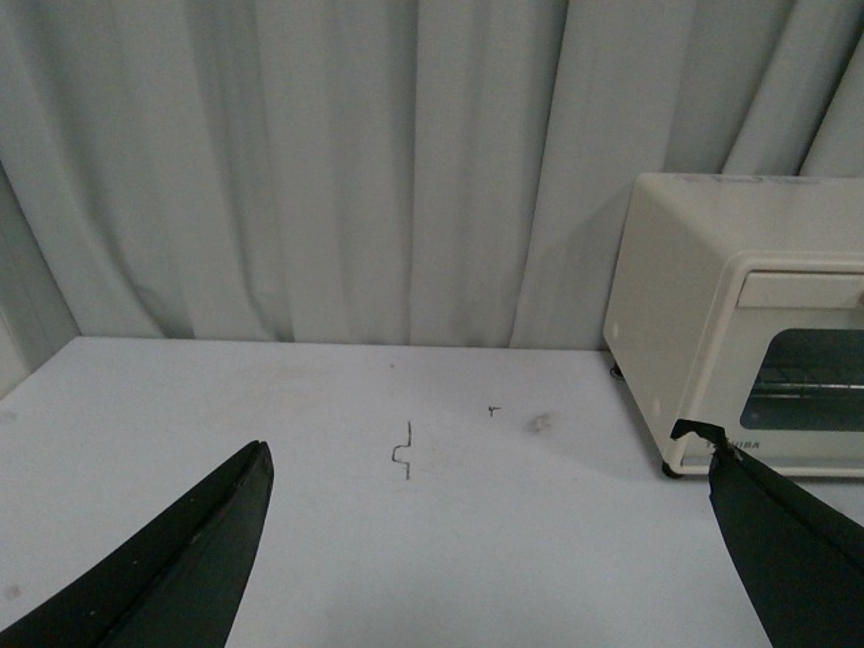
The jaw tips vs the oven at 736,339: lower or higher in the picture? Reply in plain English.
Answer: In the picture, the jaw tips appear lower than the oven at 736,339.
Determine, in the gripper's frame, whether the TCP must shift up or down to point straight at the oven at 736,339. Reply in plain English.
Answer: In the end effector's frame, pointing straight at the oven at 736,339 requires the gripper to move down.
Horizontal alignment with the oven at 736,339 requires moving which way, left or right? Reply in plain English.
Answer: From the hand's current position, the oven at 736,339 is to the right.
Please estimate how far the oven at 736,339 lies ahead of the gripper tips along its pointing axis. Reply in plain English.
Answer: Depth-wise, along the approach, the oven at 736,339 lies in front of the fingers by 21.8 cm.
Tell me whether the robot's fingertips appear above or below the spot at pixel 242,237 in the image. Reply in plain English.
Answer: In the image, the robot's fingertips are below the spot at pixel 242,237.
